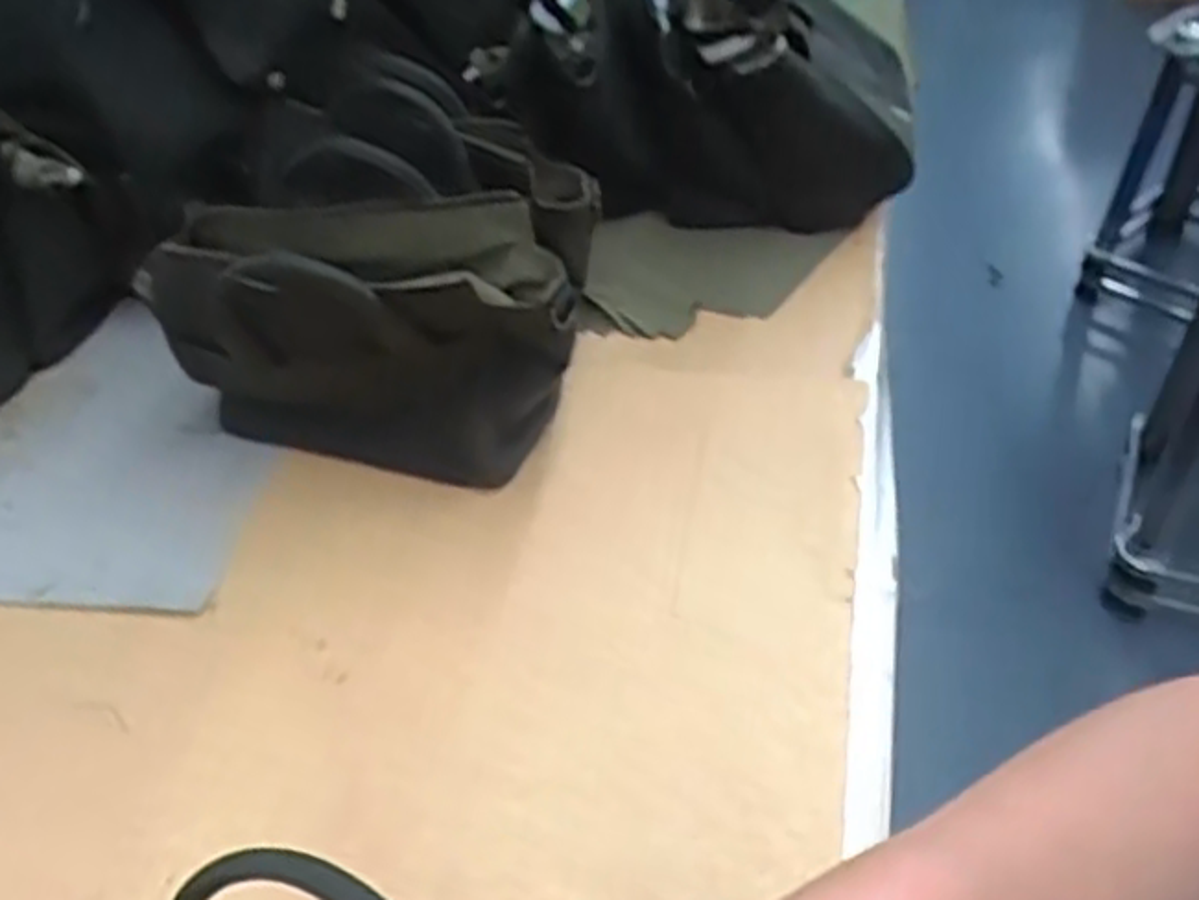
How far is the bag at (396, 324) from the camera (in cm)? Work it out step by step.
Opposite edges: (137, 278), (583, 275)
Actual size ≈ 30.0 cm
Size in the image = √((583 − 137)² + (278 − 275)²) = 446 px
Focal length ≈ 1140 px
Depth = focal length × actual size / size in the image = 1140 × 30.0 / 446 = 76.7 cm
